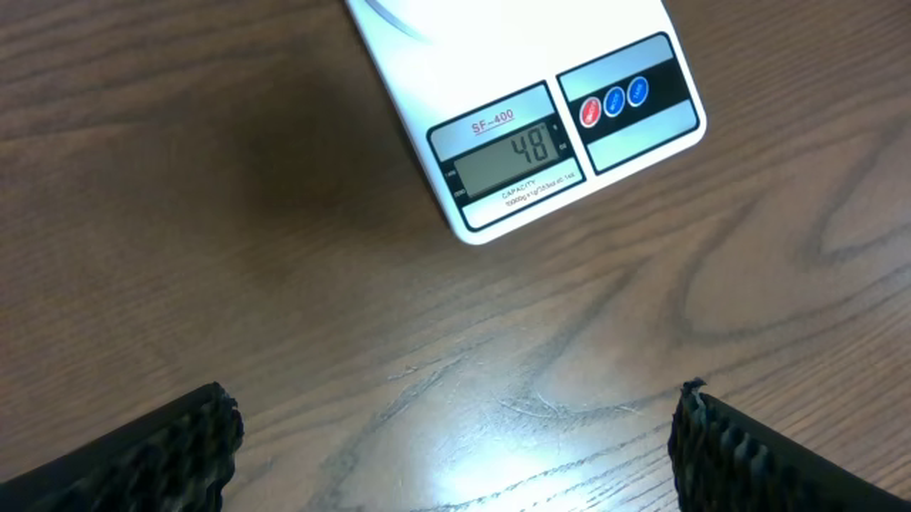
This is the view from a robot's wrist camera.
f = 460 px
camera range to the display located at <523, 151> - 23.1 centimetres.
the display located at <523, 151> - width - 1.9 centimetres.
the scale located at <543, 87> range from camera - 23.2 centimetres.
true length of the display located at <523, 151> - 5.0 centimetres.
